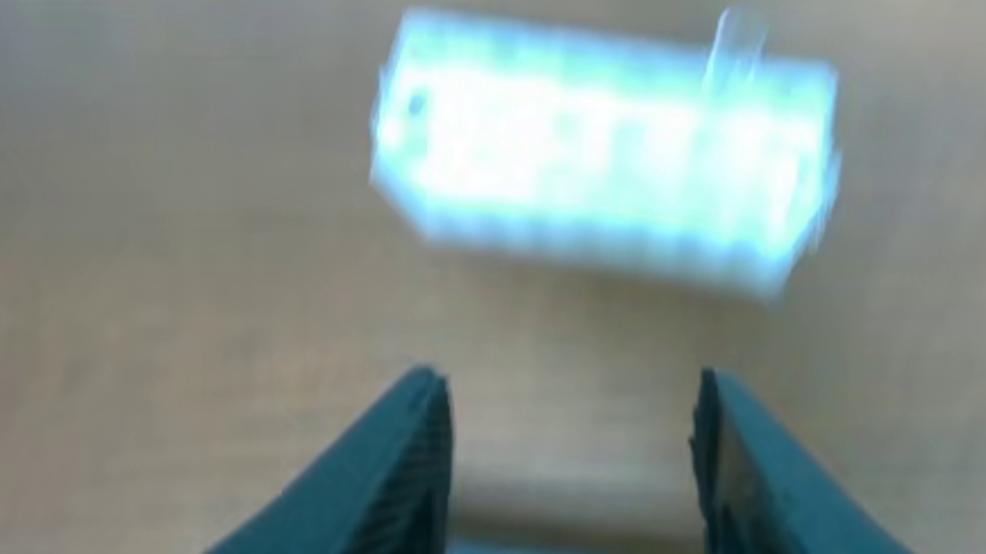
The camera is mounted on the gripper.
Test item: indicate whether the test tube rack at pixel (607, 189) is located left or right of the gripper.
right
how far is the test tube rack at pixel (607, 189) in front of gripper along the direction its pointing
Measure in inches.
about 7.5 in
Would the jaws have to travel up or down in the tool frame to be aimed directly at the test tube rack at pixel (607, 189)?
down
